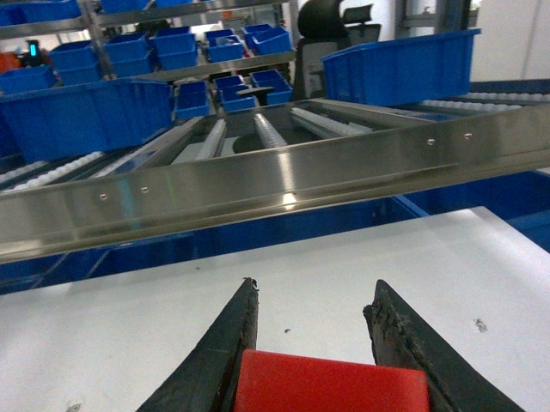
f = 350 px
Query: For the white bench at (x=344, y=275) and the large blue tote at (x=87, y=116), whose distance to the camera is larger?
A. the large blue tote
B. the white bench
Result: A
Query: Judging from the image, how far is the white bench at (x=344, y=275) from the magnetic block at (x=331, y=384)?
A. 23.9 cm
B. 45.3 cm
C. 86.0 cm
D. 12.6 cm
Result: B
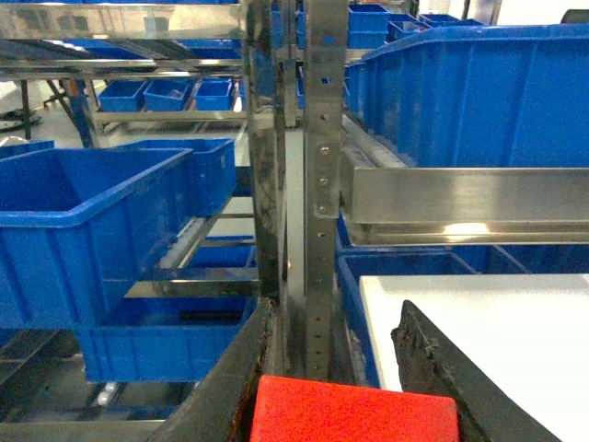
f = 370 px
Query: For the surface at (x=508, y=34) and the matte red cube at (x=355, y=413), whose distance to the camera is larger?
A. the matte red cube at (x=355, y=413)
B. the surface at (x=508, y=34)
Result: B
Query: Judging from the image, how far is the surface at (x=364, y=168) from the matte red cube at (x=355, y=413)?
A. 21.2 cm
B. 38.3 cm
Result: B
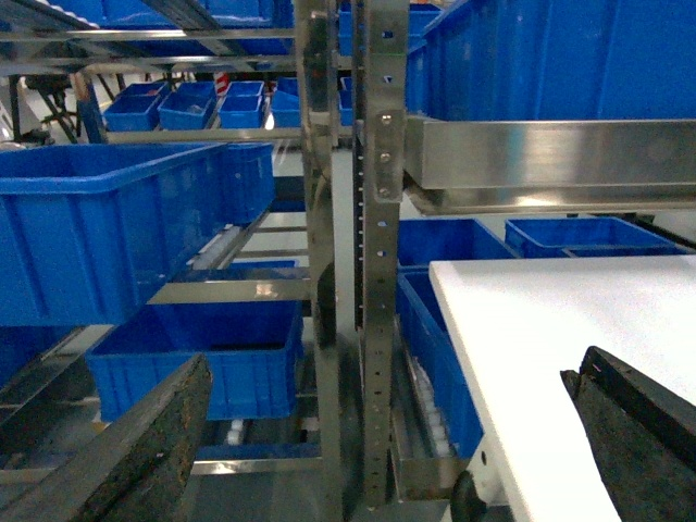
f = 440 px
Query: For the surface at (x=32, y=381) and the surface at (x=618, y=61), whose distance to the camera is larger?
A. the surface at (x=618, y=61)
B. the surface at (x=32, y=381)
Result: B
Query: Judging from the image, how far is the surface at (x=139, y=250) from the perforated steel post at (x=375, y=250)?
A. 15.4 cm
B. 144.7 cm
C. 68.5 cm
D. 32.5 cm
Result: D
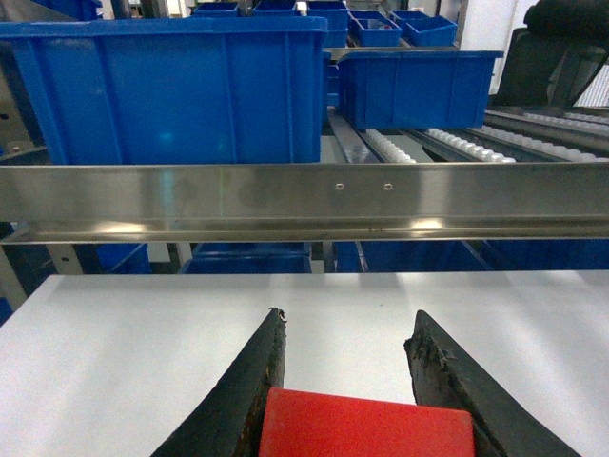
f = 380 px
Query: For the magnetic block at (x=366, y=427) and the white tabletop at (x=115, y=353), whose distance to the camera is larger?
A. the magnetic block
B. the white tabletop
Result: B
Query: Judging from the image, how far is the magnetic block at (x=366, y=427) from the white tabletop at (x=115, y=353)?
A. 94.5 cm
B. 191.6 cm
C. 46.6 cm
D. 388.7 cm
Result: C
